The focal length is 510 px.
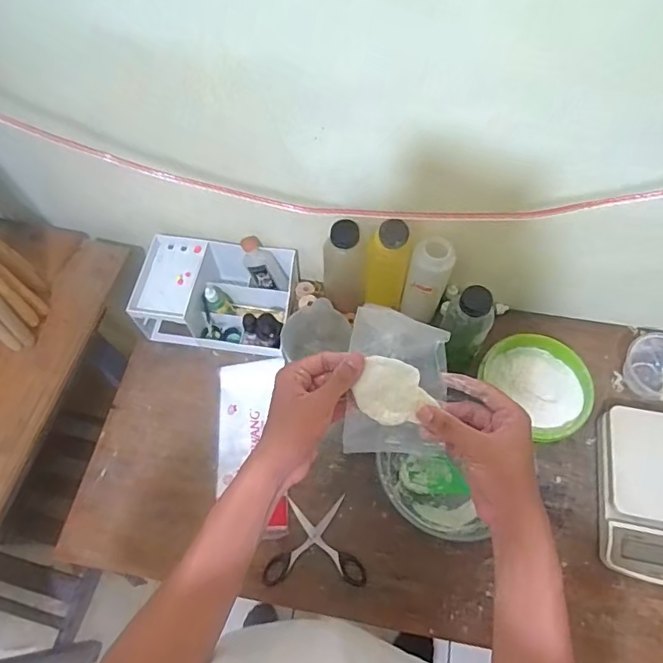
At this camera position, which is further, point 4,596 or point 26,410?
point 4,596

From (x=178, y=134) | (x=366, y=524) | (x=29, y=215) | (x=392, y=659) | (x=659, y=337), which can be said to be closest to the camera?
(x=392, y=659)

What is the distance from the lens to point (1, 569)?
99.8 centimetres

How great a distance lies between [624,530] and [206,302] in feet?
2.20

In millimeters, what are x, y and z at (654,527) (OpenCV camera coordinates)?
(420, 255, 667)

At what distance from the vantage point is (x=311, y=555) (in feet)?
2.27

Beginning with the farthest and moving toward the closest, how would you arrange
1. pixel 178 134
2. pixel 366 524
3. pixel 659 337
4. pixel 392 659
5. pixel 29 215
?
pixel 29 215, pixel 659 337, pixel 366 524, pixel 178 134, pixel 392 659

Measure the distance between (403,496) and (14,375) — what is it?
58.2 cm

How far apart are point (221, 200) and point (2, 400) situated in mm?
420

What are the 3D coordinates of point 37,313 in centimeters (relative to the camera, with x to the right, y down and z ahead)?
(-43.4, -2.6, 75.8)

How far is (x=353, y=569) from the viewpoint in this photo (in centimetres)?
68.4

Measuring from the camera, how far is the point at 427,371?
0.49 meters

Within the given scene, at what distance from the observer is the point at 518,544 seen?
0.42 meters

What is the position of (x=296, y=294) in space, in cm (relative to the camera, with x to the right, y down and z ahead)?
(-5.9, -6.3, 86.0)

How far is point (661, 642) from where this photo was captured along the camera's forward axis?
649mm

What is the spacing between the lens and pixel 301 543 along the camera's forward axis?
0.70 m

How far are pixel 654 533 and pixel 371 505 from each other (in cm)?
36.9

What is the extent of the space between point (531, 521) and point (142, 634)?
1.021ft

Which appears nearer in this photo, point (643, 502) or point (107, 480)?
point (643, 502)

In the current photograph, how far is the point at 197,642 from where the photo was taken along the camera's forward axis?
0.39m

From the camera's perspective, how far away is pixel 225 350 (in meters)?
0.83

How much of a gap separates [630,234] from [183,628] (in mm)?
718
